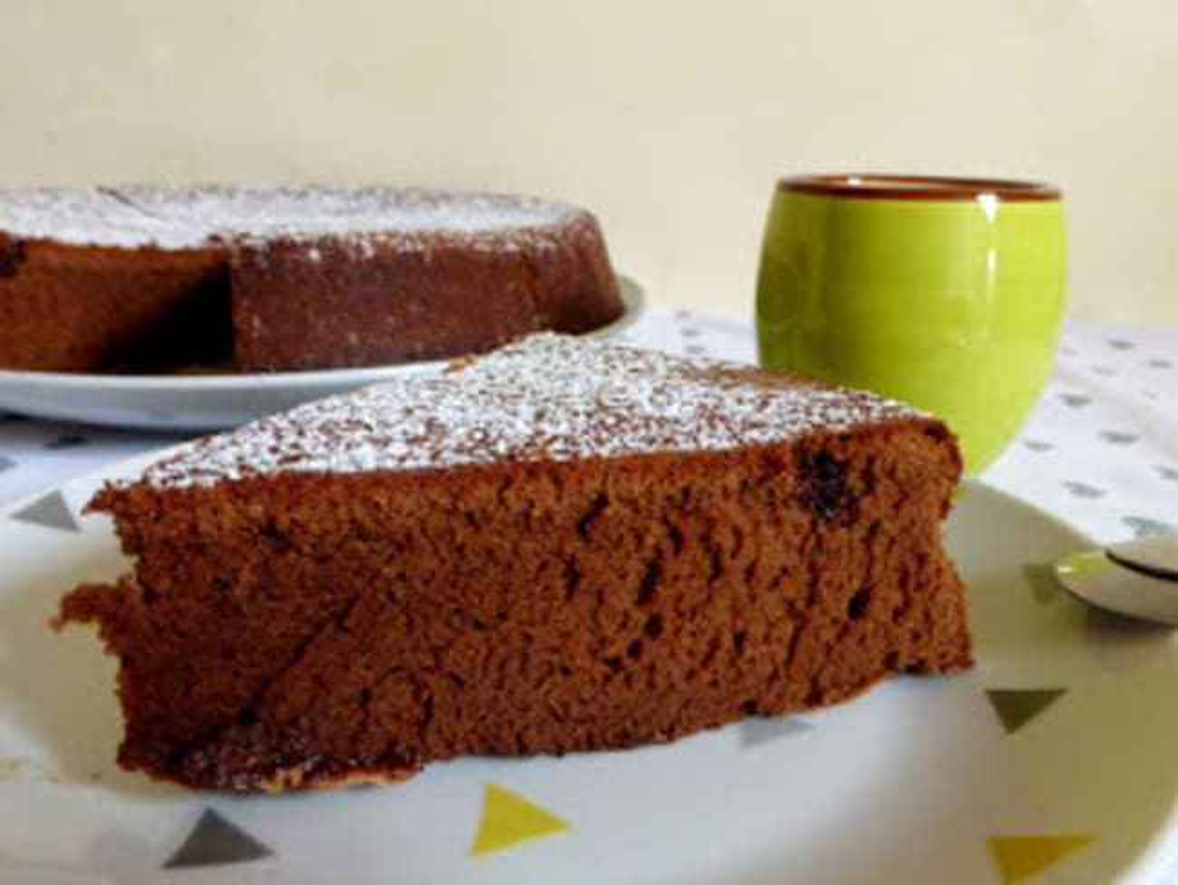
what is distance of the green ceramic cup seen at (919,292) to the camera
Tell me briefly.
Depth: 32.2 centimetres.
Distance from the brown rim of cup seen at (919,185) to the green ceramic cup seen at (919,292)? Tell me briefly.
It comes to 3.4 centimetres.
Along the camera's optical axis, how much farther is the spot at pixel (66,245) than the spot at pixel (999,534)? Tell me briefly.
Just about 11.8 centimetres.
